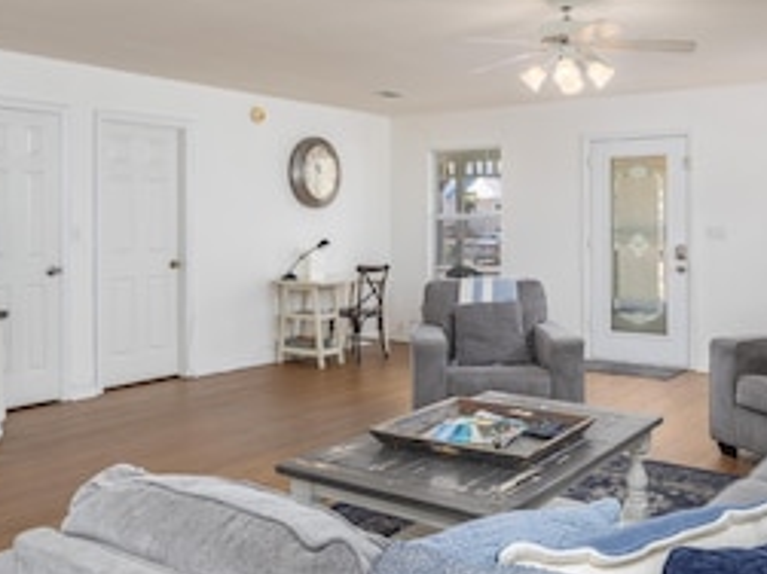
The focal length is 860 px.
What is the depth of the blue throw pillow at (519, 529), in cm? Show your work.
Edges: (427, 548), (621, 509)
Actual size ≈ 28.0 cm
Size in the image = √((621 − 427)² + (548 − 509)²) = 198 px
Distance = focal length × actual size ÷ size in the image = 860 × 28.0 ÷ 198 = 121.6 cm
